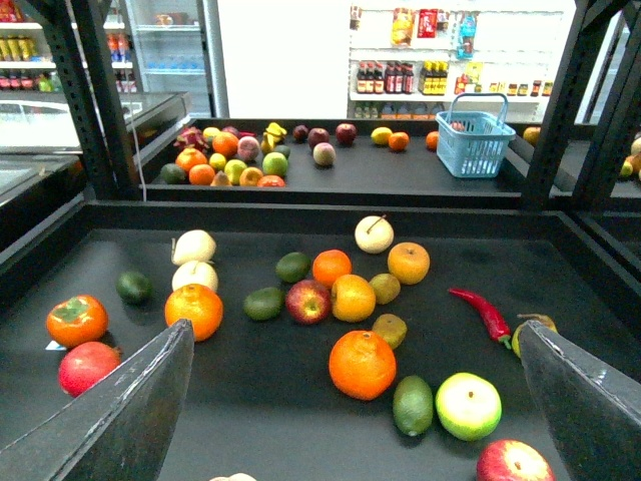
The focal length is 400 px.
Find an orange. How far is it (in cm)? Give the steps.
Location: (361, 364)
Edges: (337, 340), (386, 389)
Size in the image = sqrt((386 - 337)^2 + (389 - 340)^2) = 69 px
True size ≈ 9.8 cm
Depth = focal length * true size / size in the image = 400 * 9.8 / 69 = 56.8 cm
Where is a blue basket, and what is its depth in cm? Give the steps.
Location: (476, 143)
Edges: (439, 135), (515, 135)
Size in the image = 515 - 439 = 76 px
True size ≈ 26.6 cm
Depth = focal length * true size / size in the image = 400 * 26.6 / 76 = 140.0 cm
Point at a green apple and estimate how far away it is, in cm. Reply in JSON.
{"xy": [468, 406], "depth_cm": 52.6}
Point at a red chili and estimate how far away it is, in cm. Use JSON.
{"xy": [483, 312], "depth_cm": 73.2}
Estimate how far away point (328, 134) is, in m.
1.61
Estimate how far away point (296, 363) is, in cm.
64.8
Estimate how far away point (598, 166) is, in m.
0.96
